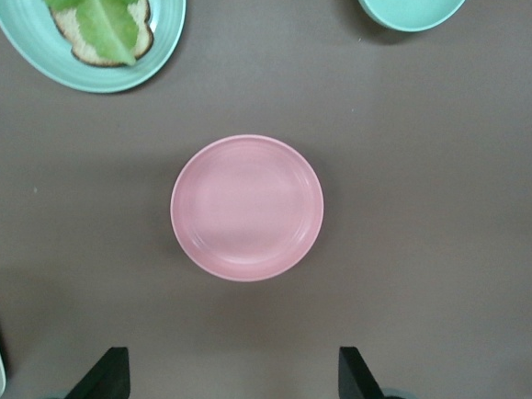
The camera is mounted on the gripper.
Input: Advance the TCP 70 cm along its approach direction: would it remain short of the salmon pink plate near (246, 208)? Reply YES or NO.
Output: NO.
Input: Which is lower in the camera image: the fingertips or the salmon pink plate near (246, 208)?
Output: The fingertips.
